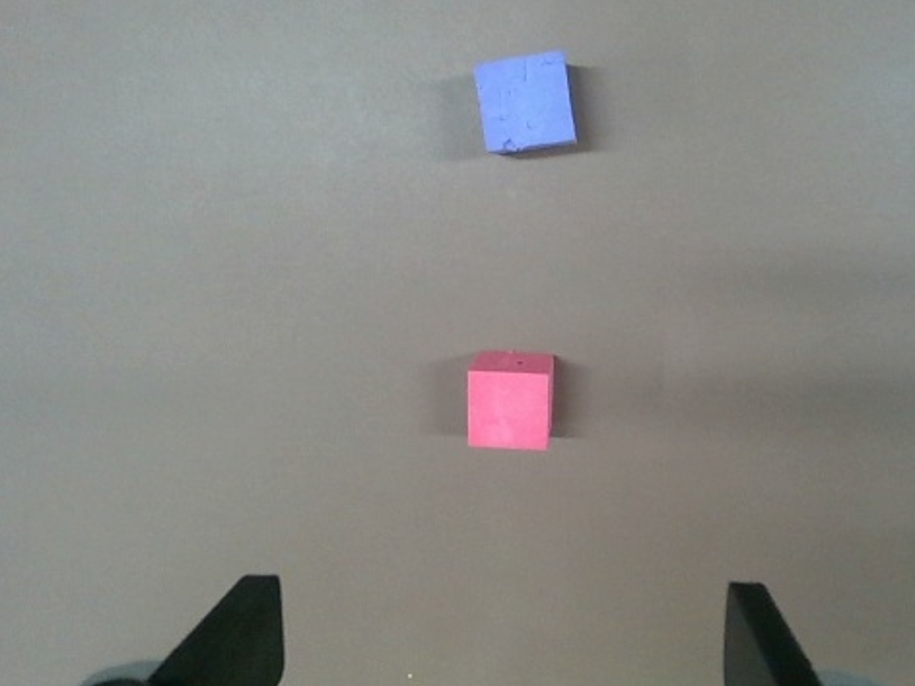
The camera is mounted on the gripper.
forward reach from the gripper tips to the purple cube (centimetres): 36.5
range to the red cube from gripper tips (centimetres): 39.3
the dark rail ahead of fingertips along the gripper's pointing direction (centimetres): Not in view
